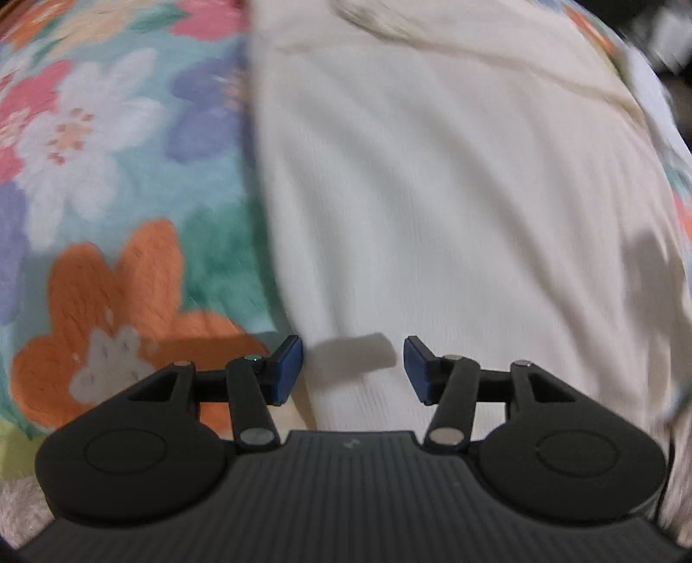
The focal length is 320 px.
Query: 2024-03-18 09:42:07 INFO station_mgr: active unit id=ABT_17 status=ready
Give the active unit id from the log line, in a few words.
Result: ABT_17
Query: How far from the camera would you say the surface at (136, 53) is? In m, please.
Result: 0.195
Query: Taking 0.26 m as the threshold, is the surface at (318, 332) beyond it from the camera? True or false?
Result: false
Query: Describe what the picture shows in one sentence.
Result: A black gripper with two dark blue-tipped fingers is held over a cream-coloured piece of fabric lying on a colourful flower-patterned cloth.
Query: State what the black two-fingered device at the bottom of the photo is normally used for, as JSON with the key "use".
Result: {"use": "gripping and picking up objects"}
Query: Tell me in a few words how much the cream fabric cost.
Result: Can't tell its price from a photo.
